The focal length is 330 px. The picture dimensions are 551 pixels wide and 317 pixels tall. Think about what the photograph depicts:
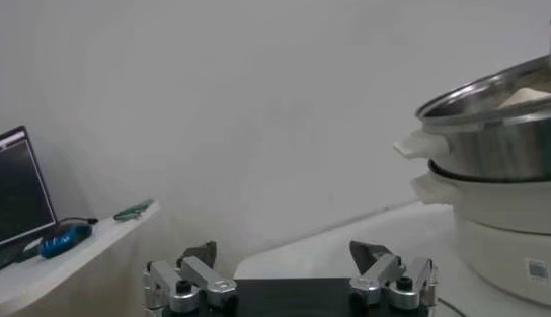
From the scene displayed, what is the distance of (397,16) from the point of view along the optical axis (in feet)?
2.173

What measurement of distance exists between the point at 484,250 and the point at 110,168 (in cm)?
74.7

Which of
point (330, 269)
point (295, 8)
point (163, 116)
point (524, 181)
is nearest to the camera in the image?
point (524, 181)

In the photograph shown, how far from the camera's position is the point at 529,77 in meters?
0.489

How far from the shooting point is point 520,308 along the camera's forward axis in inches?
13.90

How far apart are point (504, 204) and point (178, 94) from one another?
61.9 centimetres

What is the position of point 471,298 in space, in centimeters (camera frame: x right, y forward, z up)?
(23.2, 39.2, -16.6)

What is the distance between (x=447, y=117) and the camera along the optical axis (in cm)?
34.9

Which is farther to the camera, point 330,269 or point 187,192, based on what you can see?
point 187,192

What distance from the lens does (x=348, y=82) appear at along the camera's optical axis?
69.2 cm

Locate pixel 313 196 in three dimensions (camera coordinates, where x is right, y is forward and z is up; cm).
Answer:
(8.4, 74.4, -8.6)

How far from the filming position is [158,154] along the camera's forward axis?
2.483 feet

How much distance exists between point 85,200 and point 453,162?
0.794 metres

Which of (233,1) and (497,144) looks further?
(233,1)

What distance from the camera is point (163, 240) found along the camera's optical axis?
0.795m

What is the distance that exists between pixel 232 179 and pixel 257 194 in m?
0.067

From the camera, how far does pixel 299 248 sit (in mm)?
697

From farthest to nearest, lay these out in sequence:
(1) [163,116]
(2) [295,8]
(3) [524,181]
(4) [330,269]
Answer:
(1) [163,116] → (2) [295,8] → (4) [330,269] → (3) [524,181]

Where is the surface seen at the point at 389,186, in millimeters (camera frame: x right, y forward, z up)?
(246, 726, -62)

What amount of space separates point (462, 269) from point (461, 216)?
9.4 cm

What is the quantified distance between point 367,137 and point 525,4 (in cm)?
37.5

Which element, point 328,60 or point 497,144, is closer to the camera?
point 497,144

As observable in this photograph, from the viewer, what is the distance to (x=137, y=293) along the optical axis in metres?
0.824
